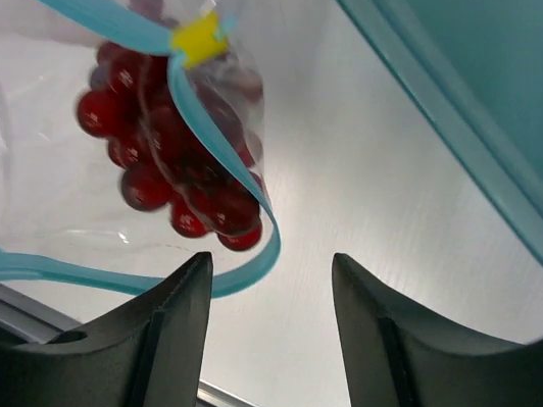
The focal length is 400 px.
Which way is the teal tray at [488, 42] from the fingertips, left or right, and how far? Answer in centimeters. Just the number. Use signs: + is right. 13.5
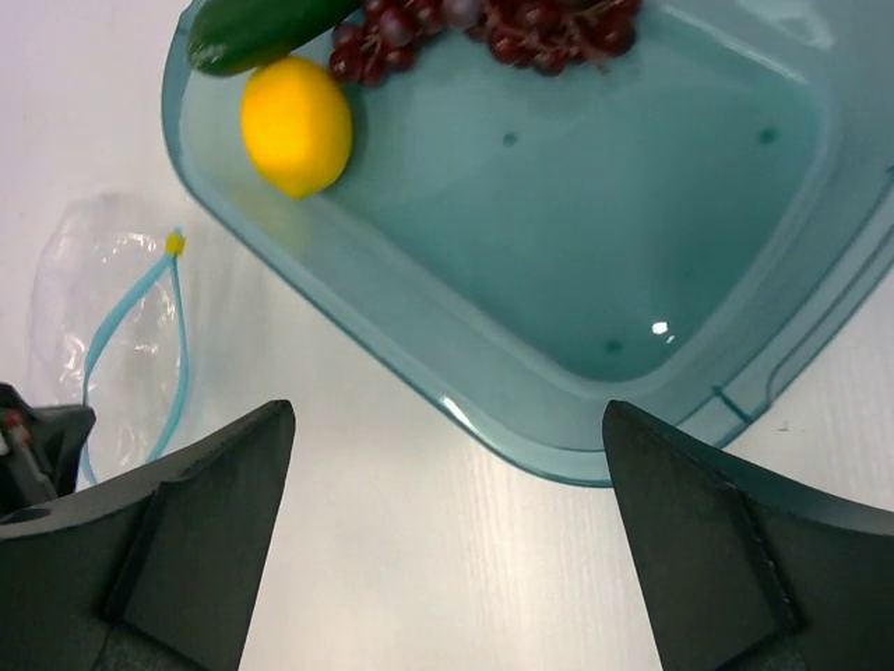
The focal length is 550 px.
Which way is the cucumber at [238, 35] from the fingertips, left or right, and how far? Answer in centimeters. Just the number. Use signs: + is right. -11.6
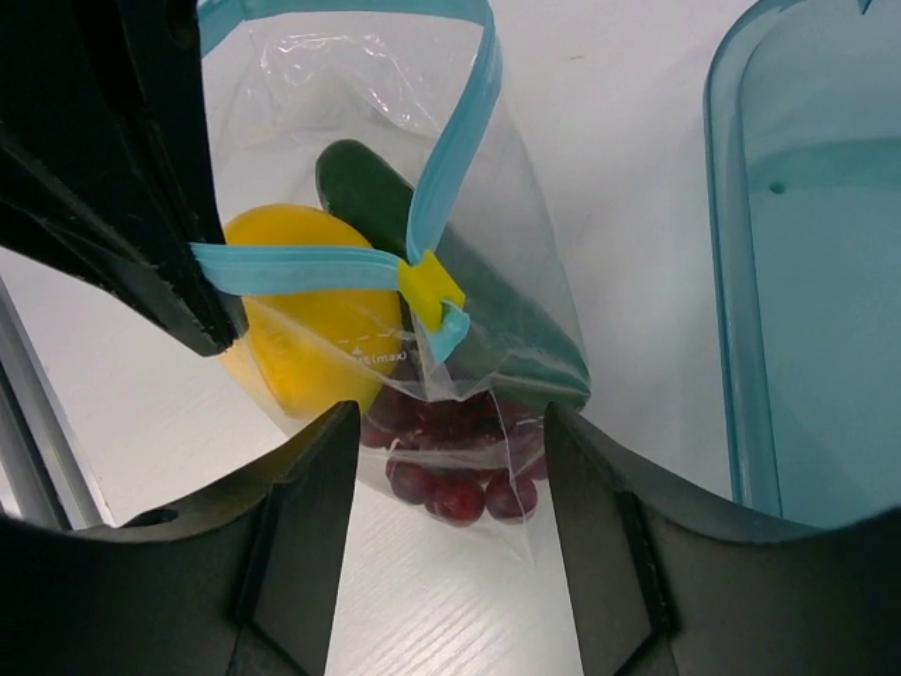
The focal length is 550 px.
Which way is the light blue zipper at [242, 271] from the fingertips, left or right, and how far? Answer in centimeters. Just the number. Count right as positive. -4.4
